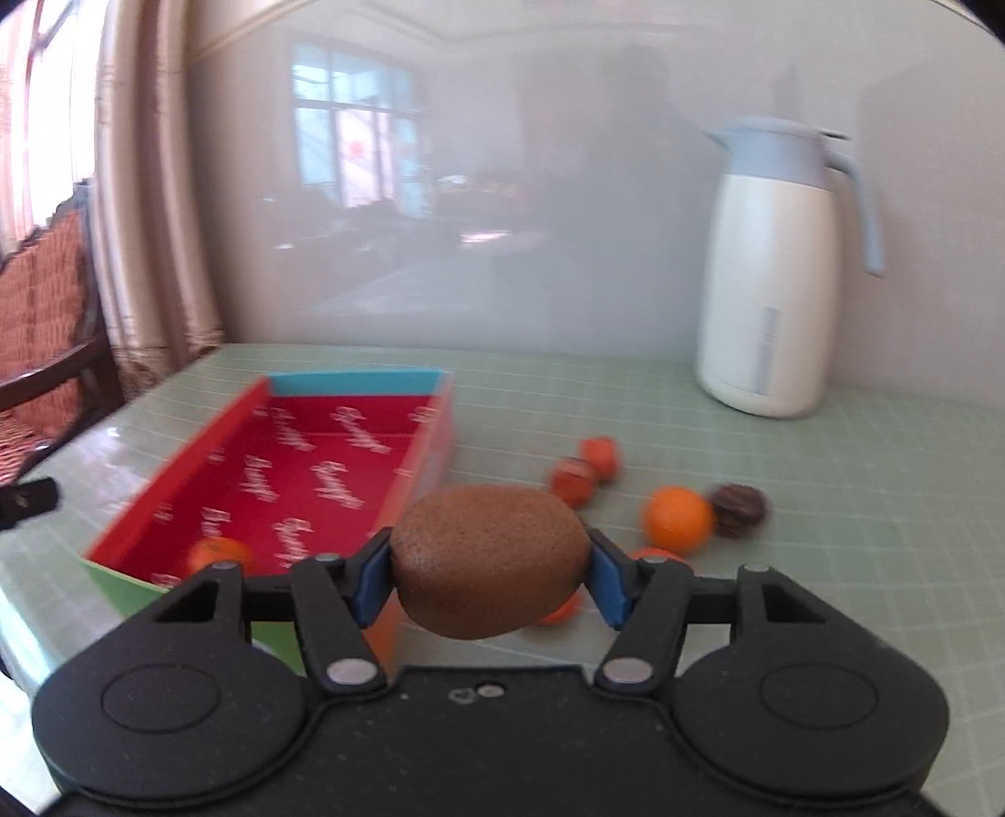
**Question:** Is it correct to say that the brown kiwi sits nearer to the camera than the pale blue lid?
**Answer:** yes

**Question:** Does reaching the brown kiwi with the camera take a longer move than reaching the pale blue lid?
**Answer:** no

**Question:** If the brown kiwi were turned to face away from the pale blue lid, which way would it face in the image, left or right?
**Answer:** left

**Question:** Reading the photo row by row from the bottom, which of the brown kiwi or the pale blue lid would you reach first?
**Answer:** the brown kiwi

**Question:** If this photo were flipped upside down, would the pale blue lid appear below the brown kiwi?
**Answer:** yes

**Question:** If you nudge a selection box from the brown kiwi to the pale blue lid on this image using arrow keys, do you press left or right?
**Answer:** right

